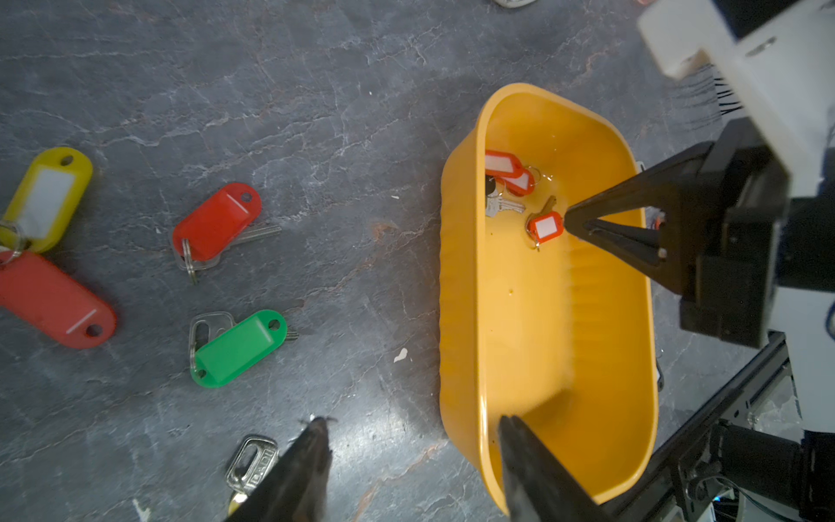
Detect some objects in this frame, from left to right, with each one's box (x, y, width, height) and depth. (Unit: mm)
red key tag: [172, 183, 90, 79], 157 mm
silver metal key: [172, 225, 110, 46], 170 mm
green key tag: [190, 310, 98, 78], 155 mm
silver metal key: [226, 435, 53, 60], 161 mm
yellow plastic bin: [440, 84, 218, 428], 265 mm
silver metal key: [485, 188, 41, 30], 245 mm
red key tag: [485, 150, 41, 28], 243 mm
red key tag: [498, 170, 37, 27], 253 mm
red key tag: [527, 211, 37, 33], 263 mm

